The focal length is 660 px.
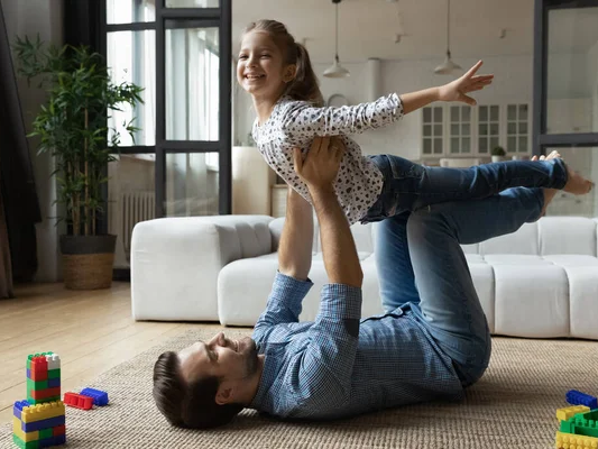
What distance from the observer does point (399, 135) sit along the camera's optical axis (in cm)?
1026

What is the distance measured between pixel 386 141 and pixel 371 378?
8.81m

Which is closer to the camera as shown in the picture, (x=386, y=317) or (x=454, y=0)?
(x=386, y=317)

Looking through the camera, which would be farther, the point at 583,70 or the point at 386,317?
the point at 583,70

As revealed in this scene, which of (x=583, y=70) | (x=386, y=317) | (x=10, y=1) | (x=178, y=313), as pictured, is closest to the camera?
(x=386, y=317)

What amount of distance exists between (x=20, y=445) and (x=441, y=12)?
7450mm

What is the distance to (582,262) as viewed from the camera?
3.12 m

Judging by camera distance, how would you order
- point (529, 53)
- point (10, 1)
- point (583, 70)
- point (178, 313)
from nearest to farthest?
point (178, 313) < point (583, 70) < point (10, 1) < point (529, 53)

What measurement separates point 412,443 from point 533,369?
0.93 m

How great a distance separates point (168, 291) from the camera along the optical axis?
3331mm

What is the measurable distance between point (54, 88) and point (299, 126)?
3.43 metres

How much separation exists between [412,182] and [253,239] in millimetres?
1794

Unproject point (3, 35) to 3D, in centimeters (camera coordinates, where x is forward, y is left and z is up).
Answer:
(454, 203, 130)

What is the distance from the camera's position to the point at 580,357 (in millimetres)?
2508

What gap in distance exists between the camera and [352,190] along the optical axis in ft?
6.19

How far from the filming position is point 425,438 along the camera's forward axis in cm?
158

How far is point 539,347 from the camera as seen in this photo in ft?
8.87

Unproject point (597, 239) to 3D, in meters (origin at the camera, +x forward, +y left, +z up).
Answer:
(3.53, -1.62, -0.08)

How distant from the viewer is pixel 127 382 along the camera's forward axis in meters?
2.14

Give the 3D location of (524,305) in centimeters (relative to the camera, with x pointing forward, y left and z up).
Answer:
(285, -99, -36)

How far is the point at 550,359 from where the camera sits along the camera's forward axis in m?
2.46

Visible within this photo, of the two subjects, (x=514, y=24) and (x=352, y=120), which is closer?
(x=352, y=120)

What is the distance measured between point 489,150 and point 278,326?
8.59m
